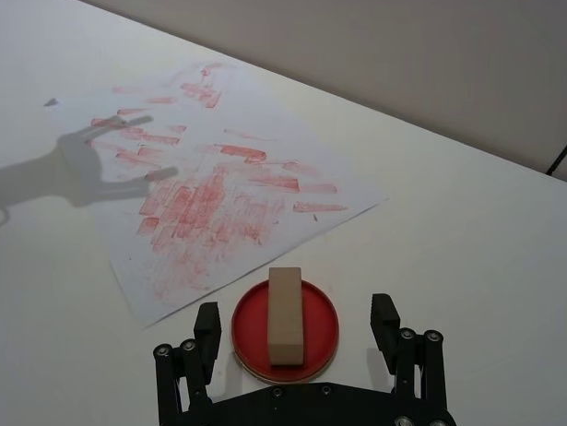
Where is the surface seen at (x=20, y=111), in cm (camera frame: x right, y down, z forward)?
(-26.7, -10.4, 36.8)

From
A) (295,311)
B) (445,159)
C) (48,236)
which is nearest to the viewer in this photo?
(295,311)

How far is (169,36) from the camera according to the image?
1.614 ft

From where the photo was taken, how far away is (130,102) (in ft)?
1.27

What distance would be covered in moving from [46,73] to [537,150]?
1.716 ft

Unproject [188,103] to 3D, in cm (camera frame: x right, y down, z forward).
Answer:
(-10.2, -11.7, 39.0)

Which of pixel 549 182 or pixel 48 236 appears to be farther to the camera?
pixel 549 182

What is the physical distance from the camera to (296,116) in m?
0.38

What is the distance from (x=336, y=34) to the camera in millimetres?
382

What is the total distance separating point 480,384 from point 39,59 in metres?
0.55

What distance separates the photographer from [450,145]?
355 mm

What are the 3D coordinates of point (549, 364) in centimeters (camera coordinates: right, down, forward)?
(15.8, 9.0, 21.2)

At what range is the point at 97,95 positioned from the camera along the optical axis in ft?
1.29

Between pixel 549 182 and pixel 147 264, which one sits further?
pixel 549 182

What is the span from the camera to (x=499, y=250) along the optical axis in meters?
0.27

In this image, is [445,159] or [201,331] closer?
[201,331]

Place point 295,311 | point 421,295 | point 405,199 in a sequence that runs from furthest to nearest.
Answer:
point 405,199
point 421,295
point 295,311

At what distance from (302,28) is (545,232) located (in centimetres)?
31.2

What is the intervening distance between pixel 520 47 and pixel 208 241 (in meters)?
0.29

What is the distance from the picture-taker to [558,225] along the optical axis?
0.28 metres

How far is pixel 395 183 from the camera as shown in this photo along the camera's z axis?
1.043 ft

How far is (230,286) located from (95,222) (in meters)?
0.12

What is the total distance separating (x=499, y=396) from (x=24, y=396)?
0.852ft
